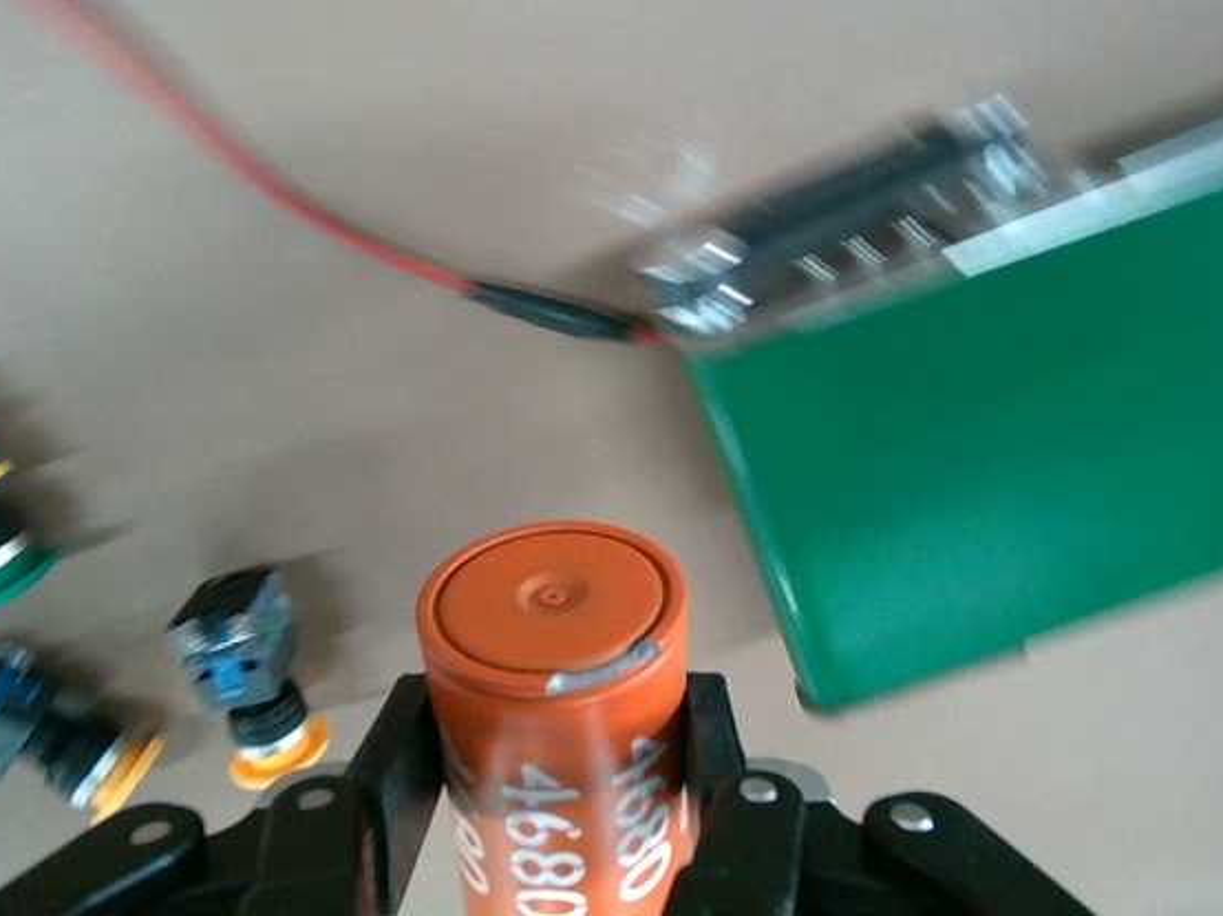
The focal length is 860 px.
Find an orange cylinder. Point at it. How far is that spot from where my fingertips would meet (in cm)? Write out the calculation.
Where the fingertips would meet: at (562, 719), depth ≈ 16.4 cm
Orange cylinder: at (552, 623), depth ≈ 13.3 cm
Ahead = object depth - fingertip depth = 13.3 - 16.4 = -3.1 cm
Right of the fingertips ≈ 0.1 cm
Down from the fingertips ≈ -2.7 cm
Distance = sqrt(ahead^2 + right^2 + down^2) = sqrt((-3.1)^2 + 0.1^2 + (-2.7)^2) = 4.1 cm
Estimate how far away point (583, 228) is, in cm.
29.2
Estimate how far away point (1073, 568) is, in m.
0.285
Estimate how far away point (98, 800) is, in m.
0.346
